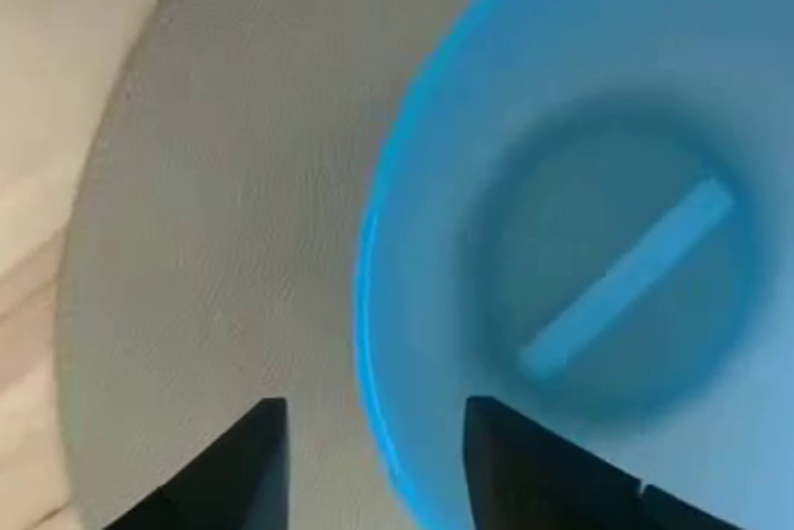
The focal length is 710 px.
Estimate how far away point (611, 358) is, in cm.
20.6
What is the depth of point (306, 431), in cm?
20.5
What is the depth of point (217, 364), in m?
0.200
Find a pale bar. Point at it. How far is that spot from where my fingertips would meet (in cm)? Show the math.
Where the fingertips would meet: at (392, 434), depth ≈ 10.9 cm
Pale bar: at (634, 275), depth ≈ 20.3 cm
Forward = object depth − fingertip depth = 20.3 − 10.9 = 9.4 cm
Right of the fingertips ≈ 8.0 cm
Down from the fingertips ≈ -3.0 cm
Distance = √(forward² + right² + down²) = √(9.4² + 8.0² + (-3.0)²) = 12.7 cm
